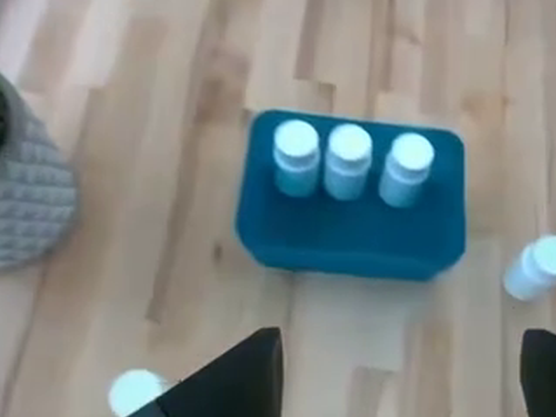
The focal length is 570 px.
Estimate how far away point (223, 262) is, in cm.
50.2
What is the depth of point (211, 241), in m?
0.507
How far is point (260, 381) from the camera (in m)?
0.086
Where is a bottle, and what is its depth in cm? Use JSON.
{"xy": [408, 161], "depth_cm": 47.5}
